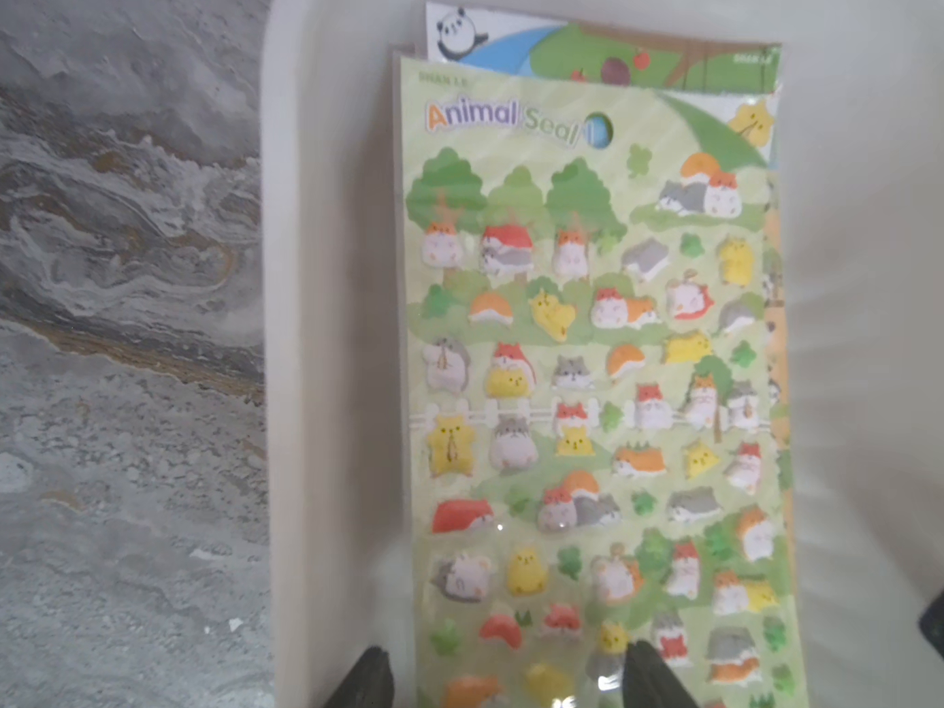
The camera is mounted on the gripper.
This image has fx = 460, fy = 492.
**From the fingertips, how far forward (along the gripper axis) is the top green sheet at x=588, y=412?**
~3.1cm

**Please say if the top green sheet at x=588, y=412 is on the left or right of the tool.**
right

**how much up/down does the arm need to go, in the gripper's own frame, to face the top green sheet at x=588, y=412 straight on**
3.9cm up

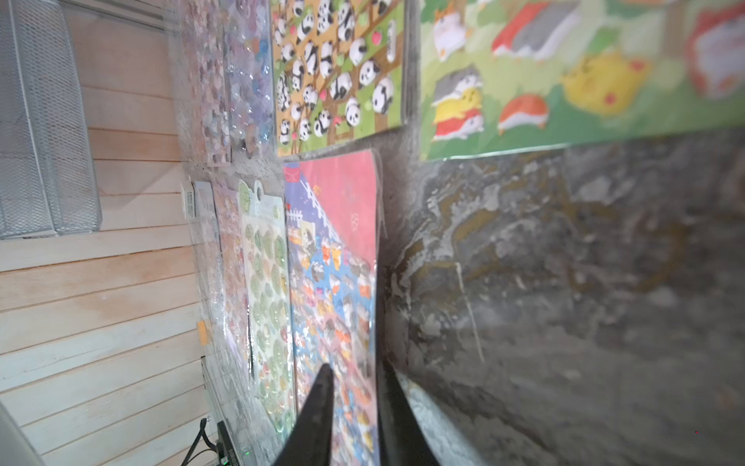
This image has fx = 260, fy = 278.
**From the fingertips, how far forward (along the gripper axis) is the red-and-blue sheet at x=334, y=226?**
~4.5cm

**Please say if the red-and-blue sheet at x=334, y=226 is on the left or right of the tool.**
left

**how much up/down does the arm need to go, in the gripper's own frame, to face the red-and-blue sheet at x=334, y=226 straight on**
3.6cm up

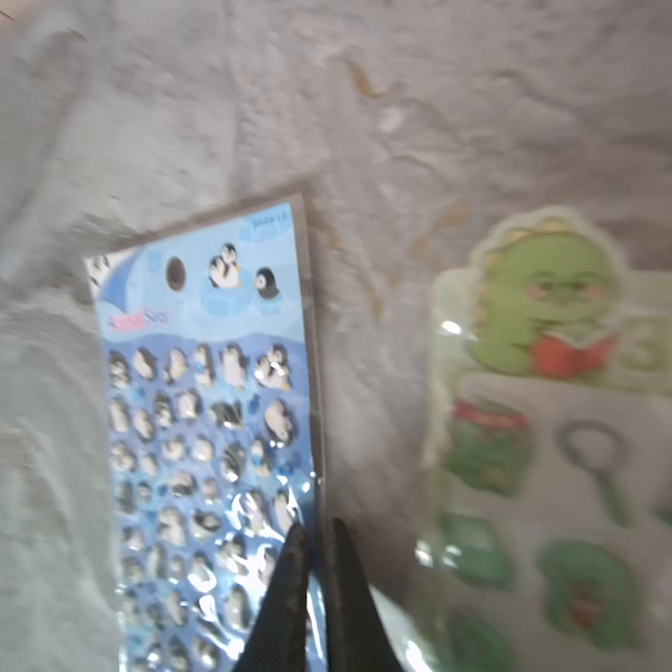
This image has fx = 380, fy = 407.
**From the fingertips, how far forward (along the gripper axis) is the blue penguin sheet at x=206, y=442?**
~2.7cm

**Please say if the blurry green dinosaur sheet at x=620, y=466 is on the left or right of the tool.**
right

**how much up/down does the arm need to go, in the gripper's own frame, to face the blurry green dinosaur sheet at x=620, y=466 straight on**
3.9cm up

